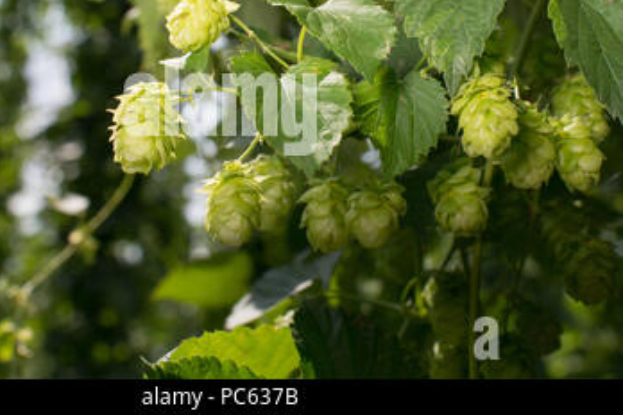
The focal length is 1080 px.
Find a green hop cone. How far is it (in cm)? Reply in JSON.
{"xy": [145, 127], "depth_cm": 43.7}
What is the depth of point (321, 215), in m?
0.465
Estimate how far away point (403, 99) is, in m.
0.460
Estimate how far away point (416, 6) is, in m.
0.436
